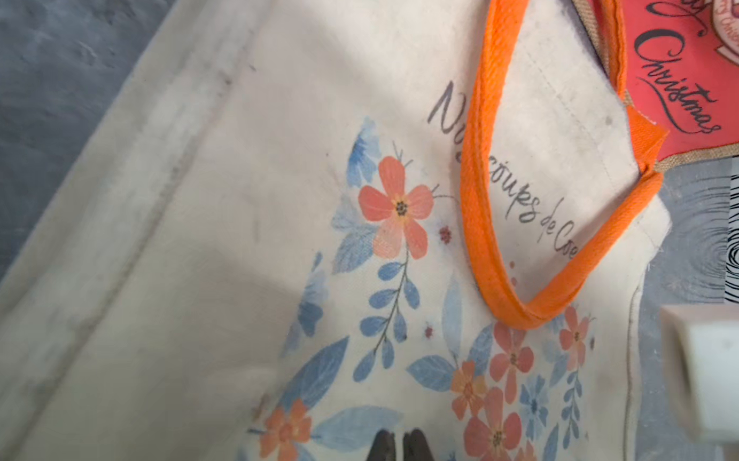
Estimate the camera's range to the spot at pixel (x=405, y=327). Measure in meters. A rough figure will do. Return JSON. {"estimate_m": 0.15}
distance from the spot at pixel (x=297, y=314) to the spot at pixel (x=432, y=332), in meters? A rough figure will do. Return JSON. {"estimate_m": 0.06}
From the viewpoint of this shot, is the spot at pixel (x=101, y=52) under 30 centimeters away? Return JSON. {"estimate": true}
